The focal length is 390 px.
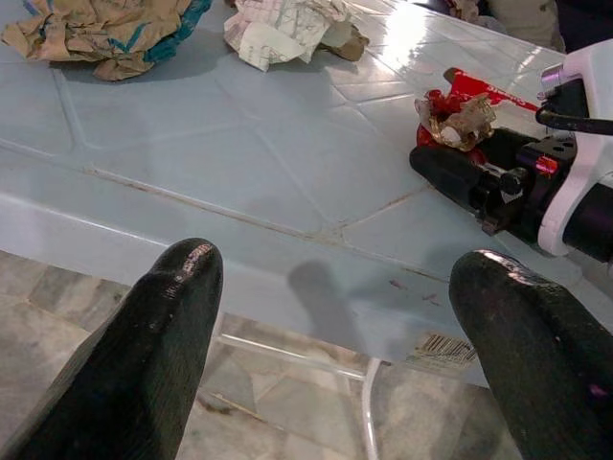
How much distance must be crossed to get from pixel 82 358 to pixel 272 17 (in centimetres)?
34.5

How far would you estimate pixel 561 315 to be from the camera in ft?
0.22

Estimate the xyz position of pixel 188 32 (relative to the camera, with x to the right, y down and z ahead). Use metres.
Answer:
(-0.092, -0.149, 0.291)

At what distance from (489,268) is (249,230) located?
4.98 inches

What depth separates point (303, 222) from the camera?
207mm

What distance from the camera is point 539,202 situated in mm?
218

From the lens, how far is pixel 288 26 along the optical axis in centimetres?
34.1

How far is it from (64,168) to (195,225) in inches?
2.86

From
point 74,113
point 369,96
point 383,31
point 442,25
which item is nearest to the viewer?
point 74,113

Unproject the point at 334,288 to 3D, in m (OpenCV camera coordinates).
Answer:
(0.011, 0.027, 0.179)

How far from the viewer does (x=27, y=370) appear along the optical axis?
80.7cm

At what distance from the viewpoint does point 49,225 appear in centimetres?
17.2

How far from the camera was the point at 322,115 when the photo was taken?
304 mm

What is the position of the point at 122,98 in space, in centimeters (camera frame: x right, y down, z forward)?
(-12.2, -8.6, 25.1)

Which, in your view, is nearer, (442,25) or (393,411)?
(442,25)

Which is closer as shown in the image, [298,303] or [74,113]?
[298,303]

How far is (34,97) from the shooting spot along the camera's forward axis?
0.23 metres

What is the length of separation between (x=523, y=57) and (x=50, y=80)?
2.298 feet

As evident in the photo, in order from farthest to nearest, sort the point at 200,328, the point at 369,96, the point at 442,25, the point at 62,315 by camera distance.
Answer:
the point at 62,315
the point at 442,25
the point at 369,96
the point at 200,328

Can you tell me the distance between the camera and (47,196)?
0.576 ft

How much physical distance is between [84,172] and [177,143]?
0.180 ft

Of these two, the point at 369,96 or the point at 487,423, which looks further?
the point at 487,423

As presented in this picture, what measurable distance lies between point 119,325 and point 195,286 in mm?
18
